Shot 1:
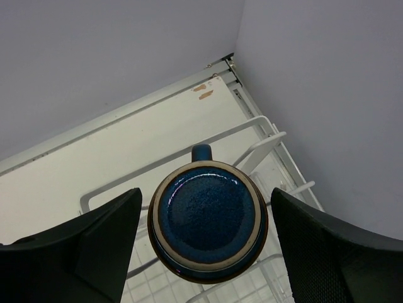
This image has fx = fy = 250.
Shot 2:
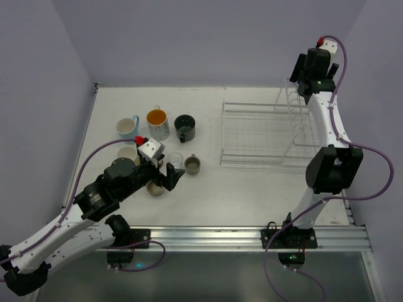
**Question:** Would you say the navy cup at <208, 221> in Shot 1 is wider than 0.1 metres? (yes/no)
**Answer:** no

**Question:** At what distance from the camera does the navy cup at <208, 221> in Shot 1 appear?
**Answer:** approximately 0.114 metres

